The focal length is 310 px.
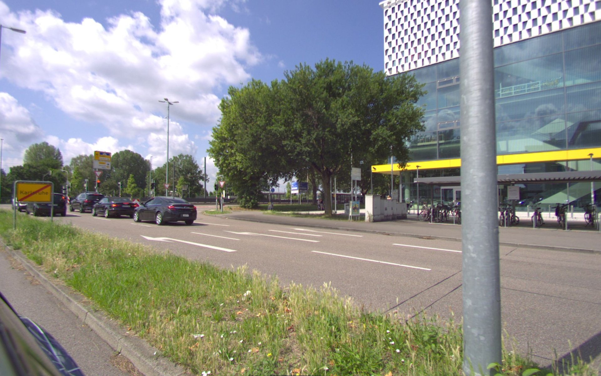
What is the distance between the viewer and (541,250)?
1017cm

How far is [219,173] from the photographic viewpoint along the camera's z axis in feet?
138

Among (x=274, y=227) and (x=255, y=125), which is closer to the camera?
(x=274, y=227)

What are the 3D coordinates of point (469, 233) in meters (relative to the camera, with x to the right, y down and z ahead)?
(7.82, 2.04, 14.07)

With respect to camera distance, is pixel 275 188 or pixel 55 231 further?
pixel 275 188

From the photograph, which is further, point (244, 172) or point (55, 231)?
point (244, 172)

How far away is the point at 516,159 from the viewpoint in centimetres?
2814

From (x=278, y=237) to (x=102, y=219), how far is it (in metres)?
14.3

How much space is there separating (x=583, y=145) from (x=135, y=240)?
32.7 metres

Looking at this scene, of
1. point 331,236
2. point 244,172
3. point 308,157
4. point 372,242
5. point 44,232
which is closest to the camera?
point 44,232

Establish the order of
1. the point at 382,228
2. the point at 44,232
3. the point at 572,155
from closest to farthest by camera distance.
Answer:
the point at 44,232, the point at 382,228, the point at 572,155

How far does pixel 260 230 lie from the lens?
1497cm

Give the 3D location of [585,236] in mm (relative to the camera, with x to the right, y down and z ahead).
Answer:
(12043, 1979, 12967)

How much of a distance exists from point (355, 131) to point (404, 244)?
8.89 metres

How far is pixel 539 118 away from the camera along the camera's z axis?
89.3 feet

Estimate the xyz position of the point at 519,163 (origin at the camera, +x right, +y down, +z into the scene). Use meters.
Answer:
(20.59, -2.13, 28.80)

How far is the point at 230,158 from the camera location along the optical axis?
133 ft

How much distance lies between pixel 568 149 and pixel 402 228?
20394 mm

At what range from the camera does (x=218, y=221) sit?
70.3 feet

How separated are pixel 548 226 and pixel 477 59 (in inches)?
776

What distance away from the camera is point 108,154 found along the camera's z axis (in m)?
34.9

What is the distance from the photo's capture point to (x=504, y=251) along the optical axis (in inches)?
375

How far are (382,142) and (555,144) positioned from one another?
18.7 metres
